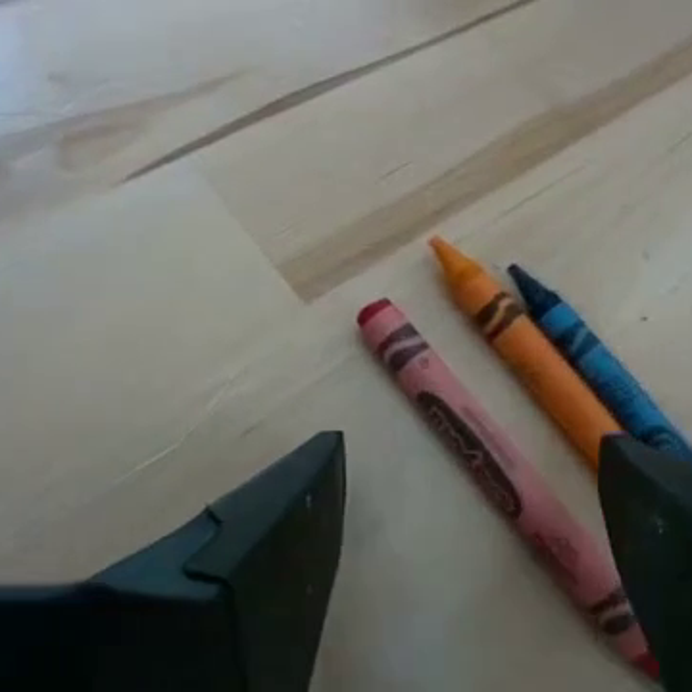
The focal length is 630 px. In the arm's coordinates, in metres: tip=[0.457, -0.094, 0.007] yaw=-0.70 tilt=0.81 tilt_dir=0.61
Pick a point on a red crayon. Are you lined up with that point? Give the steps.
Red crayon: at (500, 469)
Where the gripper would land if lowered vertically: (460, 471)
Gap right in the image ≈ 0.007 m
Gap up in the image ≈ 0.001 m
Image right, in the arm's axes = (cos(yaw), sin(yaw)) = (cos(-0.70), sin(-0.70)) = (0.765, -0.644)
Image up, in the arm's axes = (-sin(yaw), cos(yaw)) = (0.644, 0.765)
Move = gap right · image right + gap up · image up = 0.007 · (0.765, -0.644) + 0.001 · (0.644, 0.765) = (0.006, -0.004) m
Goal = tip + move = (0.457, -0.094) + (0.006, -0.004) = (0.463, -0.098) m
Length of the move = √(0.006² + (-0.004)²) = 0.007 m
Lined up (within 0.02 m)? 0.007 < 0.02, so yes
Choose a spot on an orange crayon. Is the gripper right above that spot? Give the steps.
Orange crayon: at (564, 396)
Where the gripper would land if lowered vertically: (460, 471)
Gap right in the image ≈ 0.020 m
Gap up in the image ≈ 0.015 m
Image right, in the arm's axes = (cos(yaw), sin(yaw)) = (cos(-0.70), sin(-0.70)) = (0.765, -0.644)
Image up, in the arm's axes = (-sin(yaw), cos(yaw)) = (0.644, 0.765)
Move = gap right · image right + gap up · image up = 0.020 · (0.765, -0.644) + 0.015 · (0.644, 0.765) = (0.025, -0.001) m
Goal = tip + move = (0.457, -0.094) + (0.025, -0.001) = (0.482, -0.095) m
Length of the move = √(0.025² + (-0.001)²) = 0.025 m
Lined up (within 0.02 m)? 0.025 ≥ 0.02, so no
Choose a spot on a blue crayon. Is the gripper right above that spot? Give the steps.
Blue crayon: at (598, 366)
Where the gripper would land if lowered vertically: (460, 471)
Gap right in the image ≈ 0.028 m
Gap up in the image ≈ 0.022 m
Image right, in the arm's axes = (cos(yaw), sin(yaw)) = (cos(-0.70), sin(-0.70)) = (0.765, -0.644)
Image up, in the arm's axes = (-sin(yaw), cos(yaw)) = (0.644, 0.765)
Move = gap right · image right + gap up · image up = 0.028 · (0.765, -0.644) + 0.022 · (0.644, 0.765) = (0.036, -0.001) m
Goal = tip + move = (0.457, -0.094) + (0.036, -0.001) = (0.493, -0.095) m
Length of the move = √(0.036² + (-0.001)²) = 0.036 m
Lined up (within 0.02 m)? 0.036 ≥ 0.02, so no
